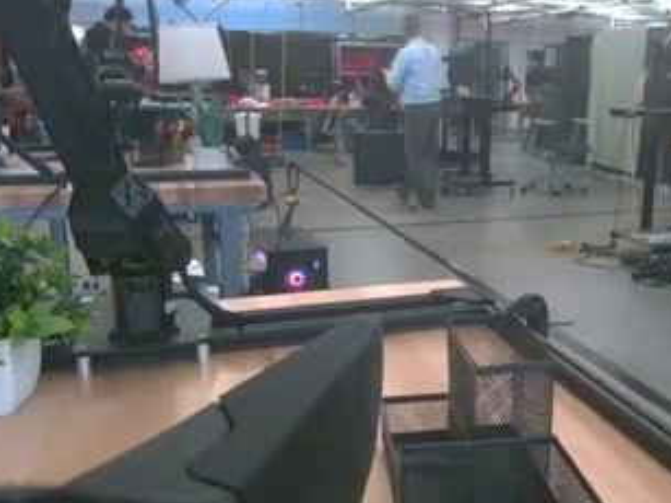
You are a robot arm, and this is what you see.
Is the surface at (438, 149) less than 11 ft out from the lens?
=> no
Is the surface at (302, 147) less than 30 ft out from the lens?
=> yes
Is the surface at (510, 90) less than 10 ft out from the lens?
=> no
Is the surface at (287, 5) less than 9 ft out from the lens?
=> no
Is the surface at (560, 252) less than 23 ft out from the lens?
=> yes
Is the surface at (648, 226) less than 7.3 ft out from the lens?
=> no
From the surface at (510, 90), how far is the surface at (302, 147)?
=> around 5.0 ft
